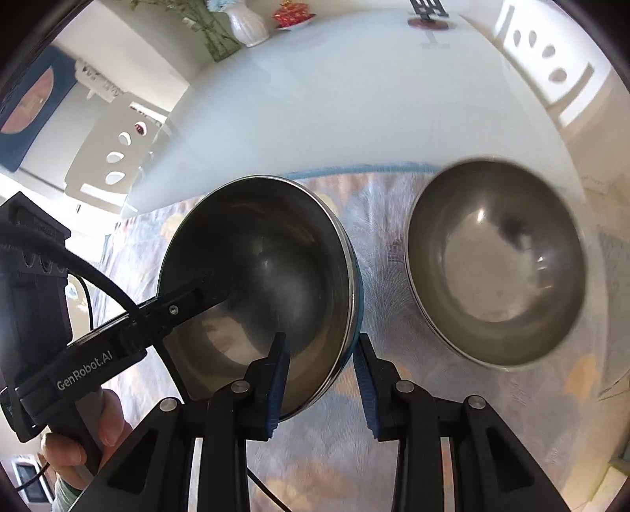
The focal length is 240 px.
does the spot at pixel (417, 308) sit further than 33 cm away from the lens No
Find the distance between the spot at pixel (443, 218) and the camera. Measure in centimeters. Approximately 13.0 cm
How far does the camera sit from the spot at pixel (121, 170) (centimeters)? Approximately 43.8 cm
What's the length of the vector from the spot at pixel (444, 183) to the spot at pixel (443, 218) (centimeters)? Approximately 2.2 cm
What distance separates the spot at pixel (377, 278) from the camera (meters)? Approximately 0.175 m
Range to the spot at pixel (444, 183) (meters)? Approximately 0.117 m
